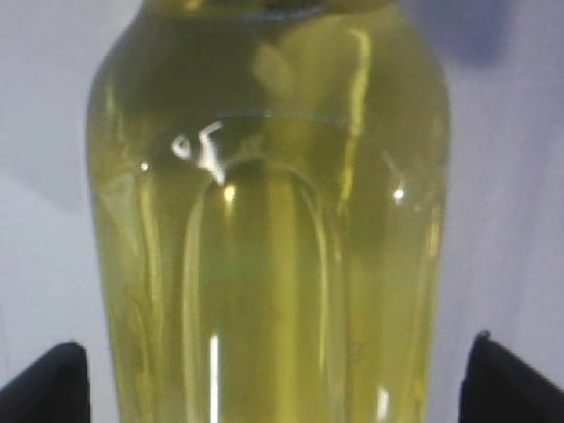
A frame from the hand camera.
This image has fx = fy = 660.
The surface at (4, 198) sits 164 millimeters from the camera.
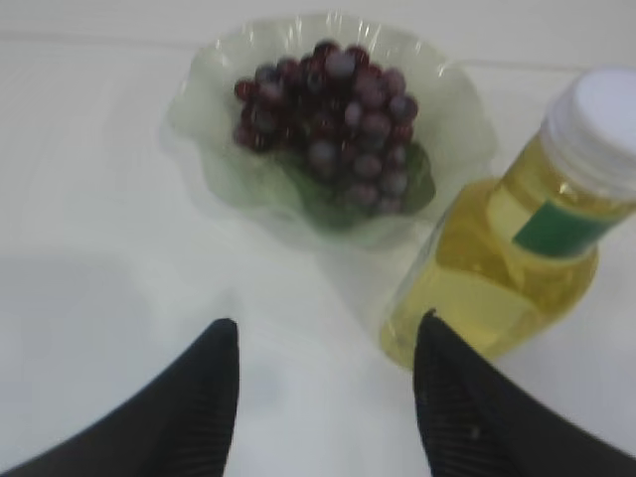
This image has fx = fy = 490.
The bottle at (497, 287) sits 190 millimeters from the camera.
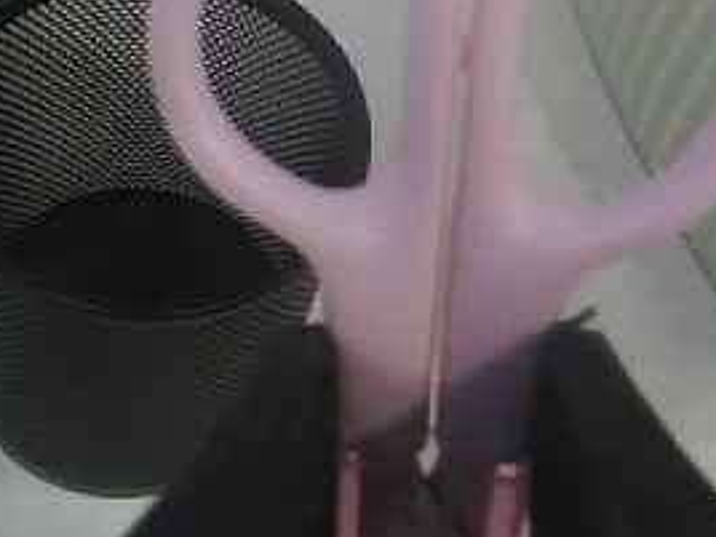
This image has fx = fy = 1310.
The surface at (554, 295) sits 112 millimeters from the camera.
